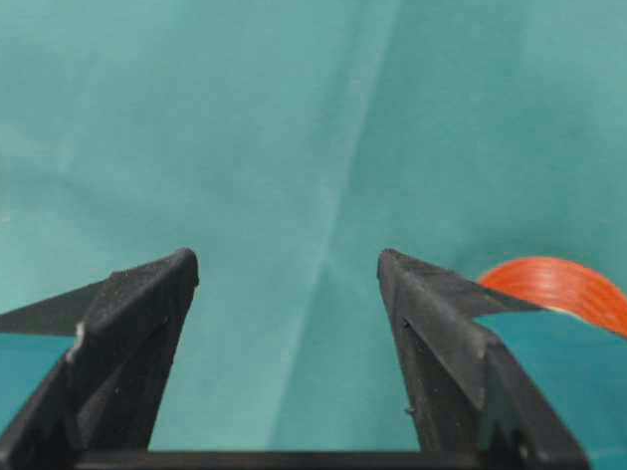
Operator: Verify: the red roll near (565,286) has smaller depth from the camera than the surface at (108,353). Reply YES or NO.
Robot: NO
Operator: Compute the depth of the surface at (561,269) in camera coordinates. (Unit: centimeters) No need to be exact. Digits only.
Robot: 24
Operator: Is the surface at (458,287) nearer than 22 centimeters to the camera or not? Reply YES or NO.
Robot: YES
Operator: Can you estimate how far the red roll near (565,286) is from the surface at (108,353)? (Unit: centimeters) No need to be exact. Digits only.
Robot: 19
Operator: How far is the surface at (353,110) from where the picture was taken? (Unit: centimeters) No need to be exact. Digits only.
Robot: 28
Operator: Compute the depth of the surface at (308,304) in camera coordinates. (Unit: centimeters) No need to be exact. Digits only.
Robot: 25
